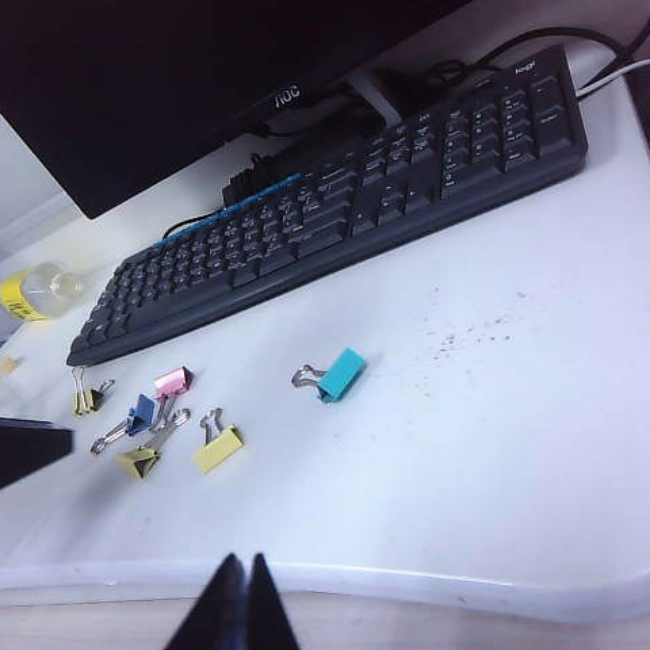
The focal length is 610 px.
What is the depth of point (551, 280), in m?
0.281
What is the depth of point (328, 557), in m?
0.231
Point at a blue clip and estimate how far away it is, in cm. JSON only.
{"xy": [141, 413], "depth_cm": 39.8}
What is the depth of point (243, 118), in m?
0.515
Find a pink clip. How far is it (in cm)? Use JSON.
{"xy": [178, 379], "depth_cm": 40.4}
